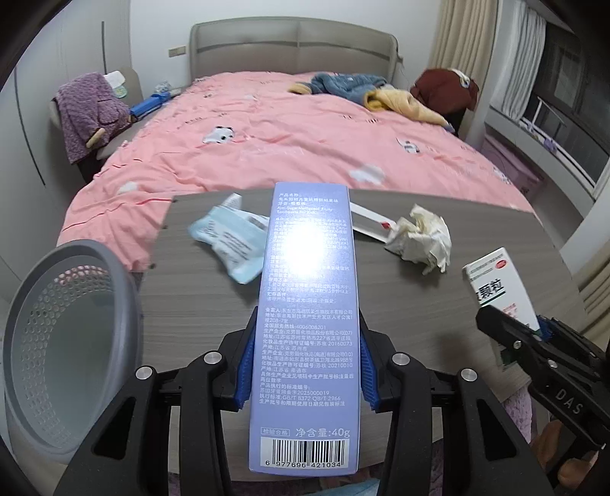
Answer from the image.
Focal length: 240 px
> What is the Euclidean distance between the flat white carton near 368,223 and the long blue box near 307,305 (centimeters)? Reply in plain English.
The distance of the flat white carton near 368,223 from the long blue box near 307,305 is about 17.3 cm.
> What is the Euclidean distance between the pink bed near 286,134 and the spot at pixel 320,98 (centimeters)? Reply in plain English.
The distance of the pink bed near 286,134 from the spot at pixel 320,98 is about 52.6 cm.
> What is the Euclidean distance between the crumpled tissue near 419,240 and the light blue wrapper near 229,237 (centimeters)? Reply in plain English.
The distance of the crumpled tissue near 419,240 from the light blue wrapper near 229,237 is about 17.4 cm.
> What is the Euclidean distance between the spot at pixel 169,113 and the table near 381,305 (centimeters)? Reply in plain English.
The distance of the spot at pixel 169,113 from the table near 381,305 is about 117.5 cm.
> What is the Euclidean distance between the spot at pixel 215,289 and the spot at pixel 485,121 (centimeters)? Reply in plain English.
The distance of the spot at pixel 215,289 from the spot at pixel 485,121 is about 268.1 cm.
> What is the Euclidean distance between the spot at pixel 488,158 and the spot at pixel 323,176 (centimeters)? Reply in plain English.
The distance of the spot at pixel 488,158 from the spot at pixel 323,176 is about 224.7 cm.
